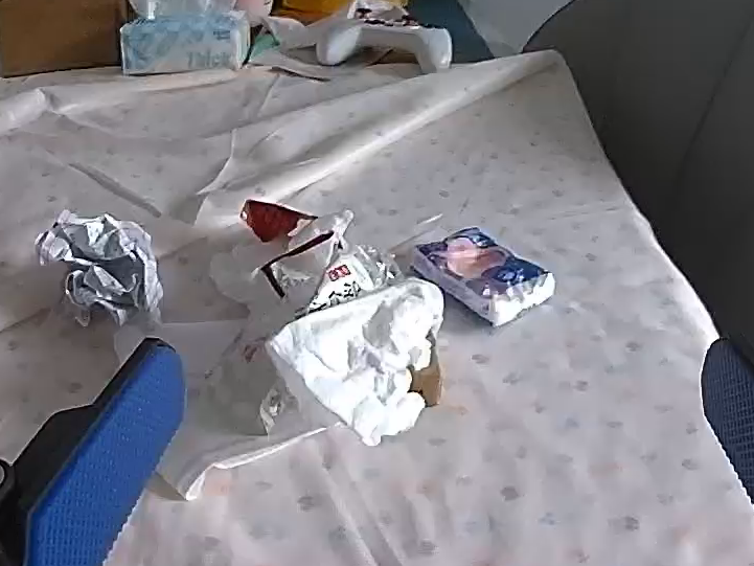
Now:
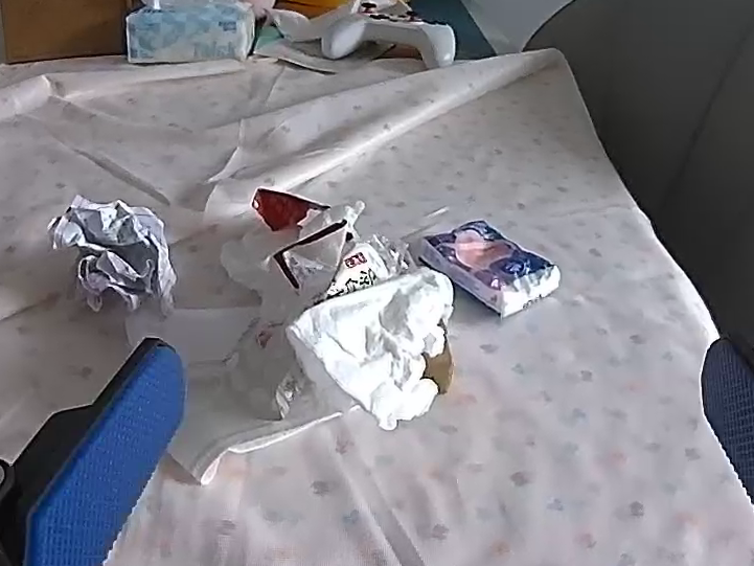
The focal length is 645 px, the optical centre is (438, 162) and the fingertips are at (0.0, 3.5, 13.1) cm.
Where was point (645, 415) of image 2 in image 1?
[642, 424]
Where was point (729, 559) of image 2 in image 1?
out of view
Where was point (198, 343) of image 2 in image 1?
[189, 352]
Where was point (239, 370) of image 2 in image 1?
[223, 383]
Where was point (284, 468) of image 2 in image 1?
[270, 482]
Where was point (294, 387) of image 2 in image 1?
[279, 401]
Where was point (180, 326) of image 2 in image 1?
[167, 340]
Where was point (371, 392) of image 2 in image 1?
[354, 408]
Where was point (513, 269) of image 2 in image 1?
[506, 277]
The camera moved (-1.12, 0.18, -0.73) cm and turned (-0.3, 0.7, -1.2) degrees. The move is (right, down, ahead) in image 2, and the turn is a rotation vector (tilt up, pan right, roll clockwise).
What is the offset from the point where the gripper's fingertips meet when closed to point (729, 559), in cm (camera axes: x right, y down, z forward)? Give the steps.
In image 1: out of view, so can't triangulate
Depth by eye ≈ 22.2 cm
Right of the camera ≈ 12.7 cm
Down from the camera ≈ 17.4 cm
From the fingertips = (right, down, depth) - fingertips = (12.7, 17.4, 22.2) - (0.0, 3.5, 13.1) = (12.7, 13.9, 9.1) cm
Would closing now pinch that exact spot? no
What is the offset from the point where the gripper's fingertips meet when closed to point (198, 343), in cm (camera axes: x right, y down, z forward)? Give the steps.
In image 1: (189, 352)
Lens distortion: too large to triangulate
Depth by eye ≈ 30.8 cm
Right of the camera ≈ -12.5 cm
Down from the camera ≈ 9.4 cm
From the fingertips = (right, down, depth) - fingertips = (-12.5, 9.4, 30.8) - (0.0, 3.5, 13.1) = (-12.5, 5.9, 17.7) cm
Would closing now pinch that exact spot? no
